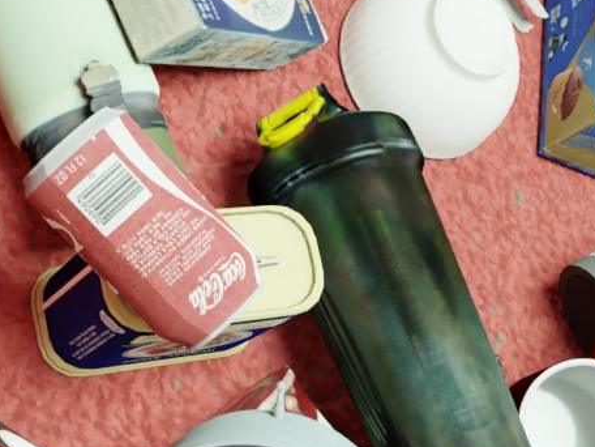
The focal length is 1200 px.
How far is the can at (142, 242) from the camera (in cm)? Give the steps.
Edges: (61, 141), (233, 318)
Real size ≈ 10.1 cm
Size in pixels = √((233 − 61)² + (318 − 141)²) = 247 px
Depth = focal length × real size / size in pixels = 1200 × 10.1 / 247 = 49.1 cm
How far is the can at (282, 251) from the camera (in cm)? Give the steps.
Edges: (37, 343), (318, 253)
Real size ≈ 14.2 cm
Size in pixels = √((318 − 37)² + (343 − 253)²) = 295 px
Depth = focal length × real size / size in pixels = 1200 × 14.2 / 295 = 57.8 cm
